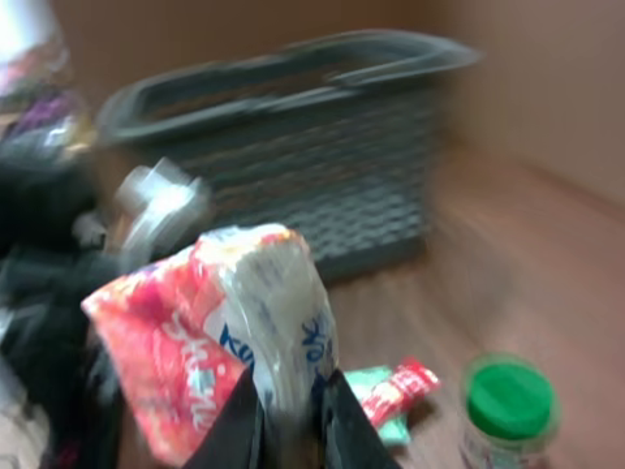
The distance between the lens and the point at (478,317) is 517 millimeters.
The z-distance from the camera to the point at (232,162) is 465 millimeters.
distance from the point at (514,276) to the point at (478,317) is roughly 94 millimeters
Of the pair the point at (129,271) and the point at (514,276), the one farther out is the point at (514,276).
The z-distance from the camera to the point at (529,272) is 569 millimeters.
